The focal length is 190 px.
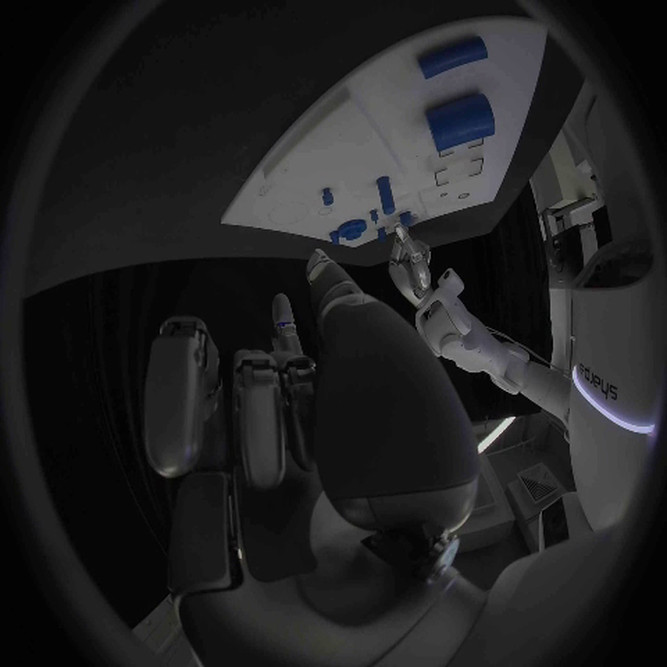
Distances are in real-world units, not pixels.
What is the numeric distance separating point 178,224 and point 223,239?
9.4 cm

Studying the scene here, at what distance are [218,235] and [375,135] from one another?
269 mm

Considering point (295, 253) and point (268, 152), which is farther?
point (295, 253)

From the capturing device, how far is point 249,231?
0.295 m

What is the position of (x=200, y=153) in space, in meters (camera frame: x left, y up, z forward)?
(0.121, 0.135, 0.120)

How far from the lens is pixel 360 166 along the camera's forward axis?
0.573ft

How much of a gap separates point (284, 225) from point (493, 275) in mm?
1424

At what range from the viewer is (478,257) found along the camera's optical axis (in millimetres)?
1005

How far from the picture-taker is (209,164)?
137 millimetres

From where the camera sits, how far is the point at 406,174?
0.214 m

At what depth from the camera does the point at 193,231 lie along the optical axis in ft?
0.749

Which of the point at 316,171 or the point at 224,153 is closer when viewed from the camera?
the point at 224,153

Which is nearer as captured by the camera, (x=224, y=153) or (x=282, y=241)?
(x=224, y=153)

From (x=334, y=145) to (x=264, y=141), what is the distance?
0.221 ft

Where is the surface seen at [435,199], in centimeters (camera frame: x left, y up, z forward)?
(-19.6, 19.4, 27.5)

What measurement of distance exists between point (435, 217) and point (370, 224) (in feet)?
0.551

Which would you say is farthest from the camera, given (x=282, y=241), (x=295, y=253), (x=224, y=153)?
(x=295, y=253)

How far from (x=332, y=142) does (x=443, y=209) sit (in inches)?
12.40

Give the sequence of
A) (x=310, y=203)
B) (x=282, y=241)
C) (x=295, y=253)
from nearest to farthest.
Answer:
(x=310, y=203) → (x=282, y=241) → (x=295, y=253)

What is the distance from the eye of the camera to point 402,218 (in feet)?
1.098

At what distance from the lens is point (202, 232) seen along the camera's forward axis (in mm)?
242

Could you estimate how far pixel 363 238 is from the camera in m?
0.461

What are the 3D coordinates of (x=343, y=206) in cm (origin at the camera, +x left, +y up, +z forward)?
(-2.3, 15.0, 25.4)
